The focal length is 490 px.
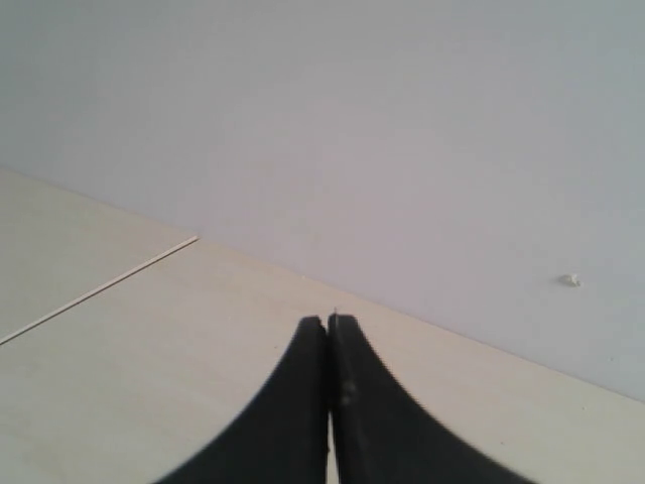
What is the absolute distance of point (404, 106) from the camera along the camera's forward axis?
0.61 metres

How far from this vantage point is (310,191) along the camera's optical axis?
0.69 metres

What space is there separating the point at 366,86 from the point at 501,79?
0.512 feet

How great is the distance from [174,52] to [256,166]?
0.618ft

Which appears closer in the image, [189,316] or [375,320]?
[189,316]

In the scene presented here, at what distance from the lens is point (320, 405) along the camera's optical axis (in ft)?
0.28

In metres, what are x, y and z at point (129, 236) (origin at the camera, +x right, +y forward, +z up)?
(-0.283, 0.738, -0.025)

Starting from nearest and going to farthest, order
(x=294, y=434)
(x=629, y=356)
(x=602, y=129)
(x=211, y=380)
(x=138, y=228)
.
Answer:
(x=294, y=434), (x=211, y=380), (x=602, y=129), (x=629, y=356), (x=138, y=228)

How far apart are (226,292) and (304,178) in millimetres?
187

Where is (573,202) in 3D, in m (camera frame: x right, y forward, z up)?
(0.297, 0.586, 0.020)

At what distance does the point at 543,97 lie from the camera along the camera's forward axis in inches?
21.88

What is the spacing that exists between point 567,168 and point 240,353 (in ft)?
1.39

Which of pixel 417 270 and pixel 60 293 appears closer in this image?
pixel 60 293

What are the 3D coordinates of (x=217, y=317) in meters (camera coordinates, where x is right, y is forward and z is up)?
(-0.123, 0.587, -0.115)

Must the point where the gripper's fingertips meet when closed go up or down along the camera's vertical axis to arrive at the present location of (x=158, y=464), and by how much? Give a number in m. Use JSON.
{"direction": "down", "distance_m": 0.153}

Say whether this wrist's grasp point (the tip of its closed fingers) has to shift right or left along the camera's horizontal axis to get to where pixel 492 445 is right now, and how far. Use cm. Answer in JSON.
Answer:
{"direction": "right", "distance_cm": 16.7}

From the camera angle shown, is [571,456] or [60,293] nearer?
[571,456]

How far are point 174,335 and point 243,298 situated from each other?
4.87 inches

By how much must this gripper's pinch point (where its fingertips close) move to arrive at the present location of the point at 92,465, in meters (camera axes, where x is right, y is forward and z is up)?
(-0.168, 0.245, -0.147)

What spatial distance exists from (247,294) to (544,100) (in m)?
0.43

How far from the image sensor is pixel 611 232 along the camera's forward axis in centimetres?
58.5

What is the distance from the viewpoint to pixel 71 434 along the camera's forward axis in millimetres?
386

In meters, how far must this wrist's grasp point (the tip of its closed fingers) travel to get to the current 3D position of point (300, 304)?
0.56

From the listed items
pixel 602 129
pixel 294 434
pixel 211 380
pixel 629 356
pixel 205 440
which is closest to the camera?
pixel 294 434

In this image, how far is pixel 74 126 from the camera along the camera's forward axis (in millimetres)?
784

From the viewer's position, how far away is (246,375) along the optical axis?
501mm

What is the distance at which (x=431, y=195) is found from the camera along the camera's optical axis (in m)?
0.64
